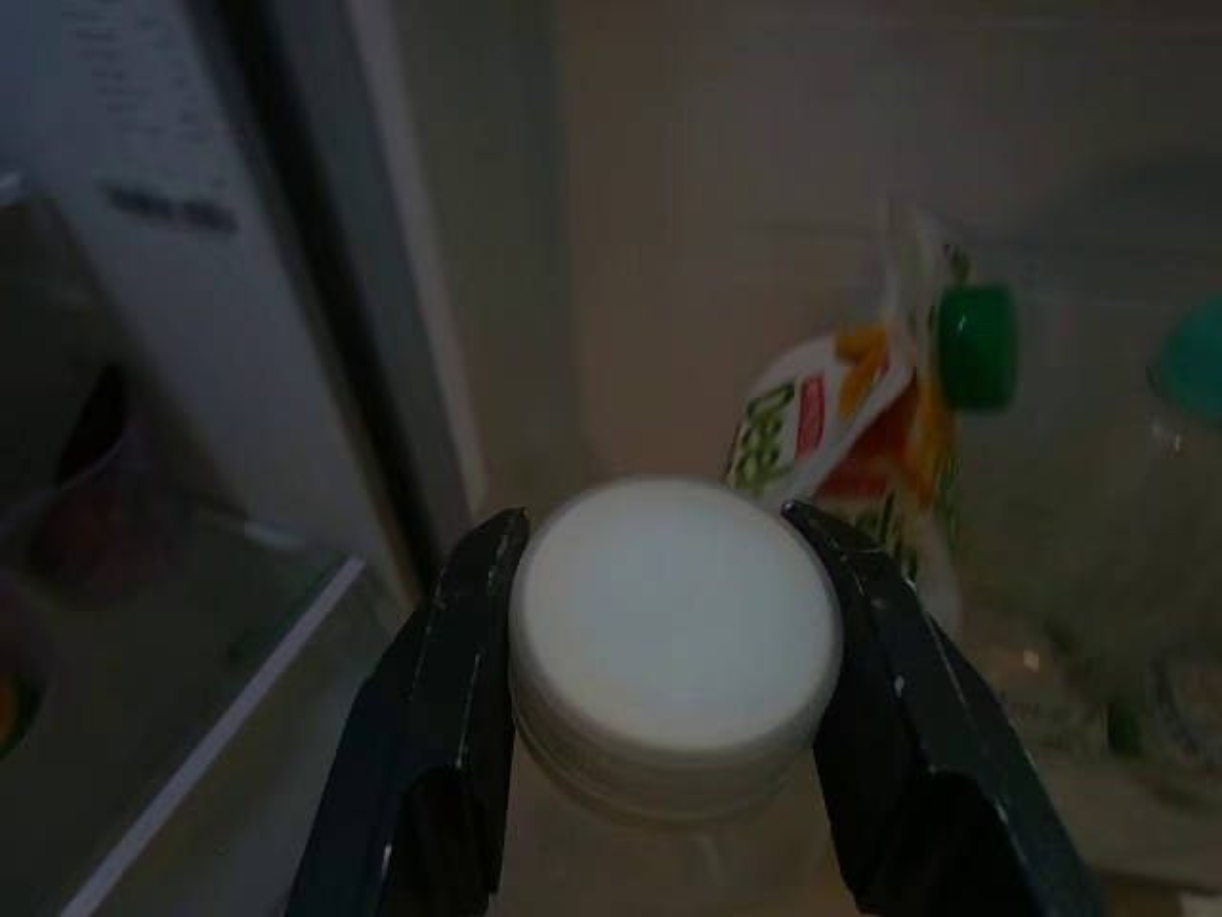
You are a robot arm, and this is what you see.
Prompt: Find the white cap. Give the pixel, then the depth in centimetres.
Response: 674,629, 8.0 centimetres

